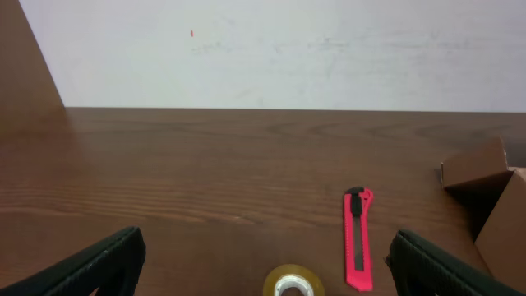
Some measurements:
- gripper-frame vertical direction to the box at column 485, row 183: down
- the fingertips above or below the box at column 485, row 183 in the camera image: below
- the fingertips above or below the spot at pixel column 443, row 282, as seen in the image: above
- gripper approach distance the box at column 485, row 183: 0.18 metres
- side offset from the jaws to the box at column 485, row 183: 0.25 metres right
